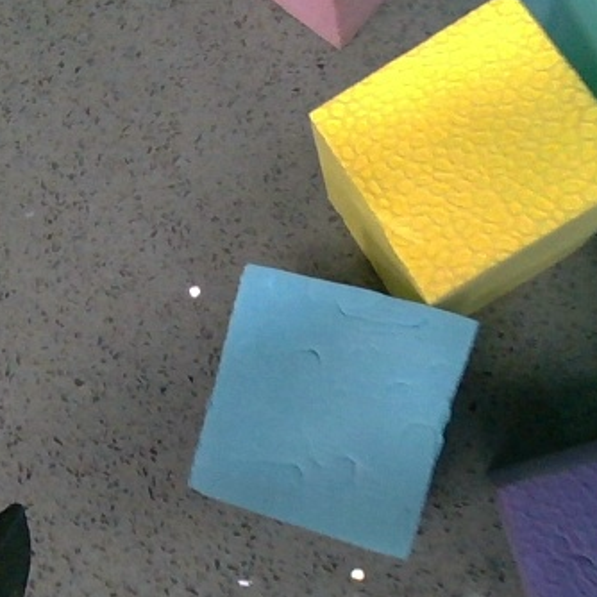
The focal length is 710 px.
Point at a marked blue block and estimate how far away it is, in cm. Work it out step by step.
Pixel: (338, 379)
Opposite edges: (294, 525), (363, 290)
Apparent size = √((363 − 294)² + (525 − 290)²) = 245 px
Real size ≈ 6.0 cm
Depth = focal length × real size / apparent size = 710 × 6.0 / 245 = 17.4 cm
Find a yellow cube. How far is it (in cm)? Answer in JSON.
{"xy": [472, 161], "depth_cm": 16.7}
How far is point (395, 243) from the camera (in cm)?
17.0
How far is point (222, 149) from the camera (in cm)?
24.9
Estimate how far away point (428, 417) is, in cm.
16.8
